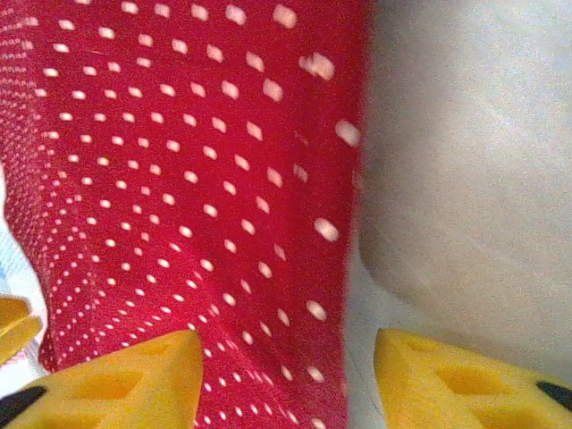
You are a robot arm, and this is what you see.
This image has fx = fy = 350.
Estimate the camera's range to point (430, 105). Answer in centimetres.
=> Point (430, 105) sits about 7.4 centimetres away.
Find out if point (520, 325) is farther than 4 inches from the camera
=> No.
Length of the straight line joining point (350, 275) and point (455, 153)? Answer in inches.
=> About 1.7 inches apart.
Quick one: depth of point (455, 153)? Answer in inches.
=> The depth is 2.9 inches.
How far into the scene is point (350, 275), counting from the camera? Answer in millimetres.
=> It's about 101 millimetres away.
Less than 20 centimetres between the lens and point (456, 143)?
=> Yes.
